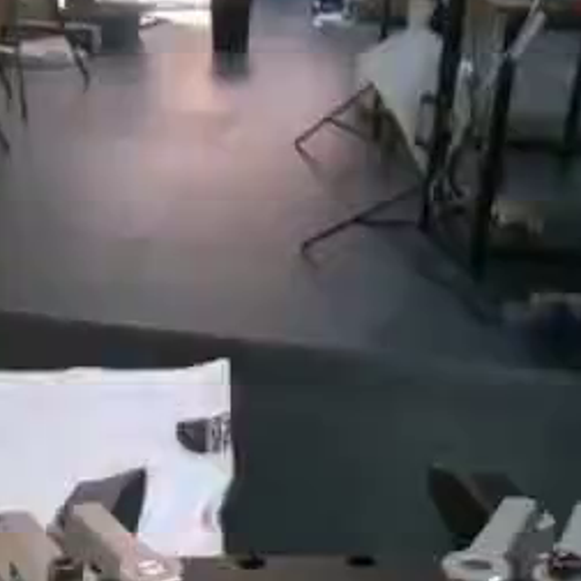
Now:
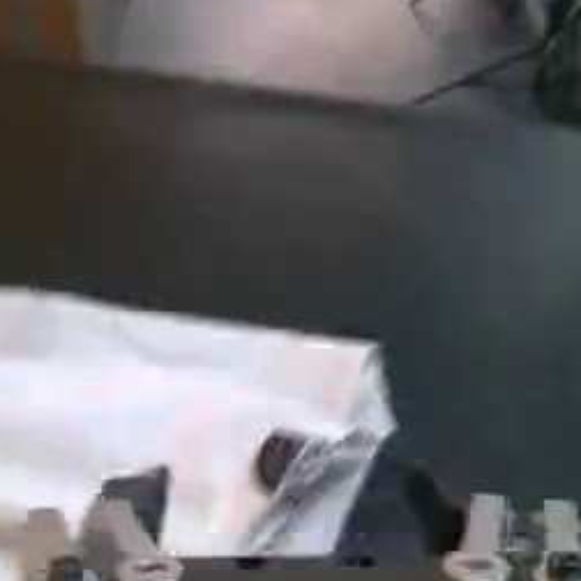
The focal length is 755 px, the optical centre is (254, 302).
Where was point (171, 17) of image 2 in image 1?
[55, 166]
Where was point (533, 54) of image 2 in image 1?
[417, 192]
